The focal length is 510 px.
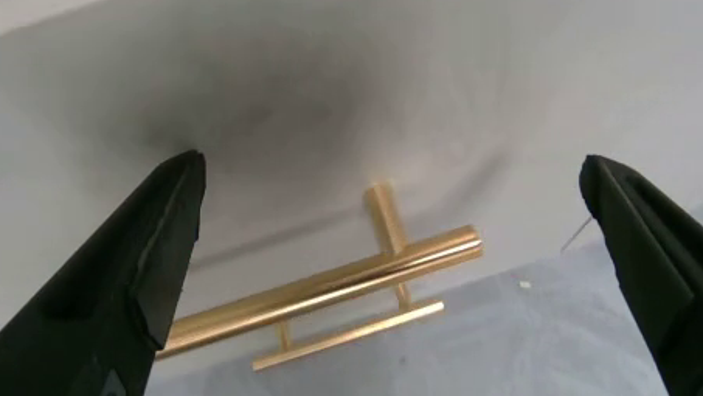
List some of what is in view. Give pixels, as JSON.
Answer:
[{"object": "handle", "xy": [329, 297]}]

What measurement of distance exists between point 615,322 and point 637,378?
0.062 m

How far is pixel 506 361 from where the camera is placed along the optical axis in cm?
58.1

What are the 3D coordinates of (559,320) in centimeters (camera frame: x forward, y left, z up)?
(58.8, -24.2, -14.3)

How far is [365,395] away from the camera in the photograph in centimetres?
59.0

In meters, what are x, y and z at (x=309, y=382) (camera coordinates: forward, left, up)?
(0.606, 0.050, -0.218)

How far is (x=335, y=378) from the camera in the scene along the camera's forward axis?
0.603 metres

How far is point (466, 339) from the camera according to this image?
59.5cm

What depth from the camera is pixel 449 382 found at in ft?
1.907

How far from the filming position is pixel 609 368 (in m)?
0.567

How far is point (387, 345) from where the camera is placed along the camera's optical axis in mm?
603

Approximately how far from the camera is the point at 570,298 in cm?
59.2
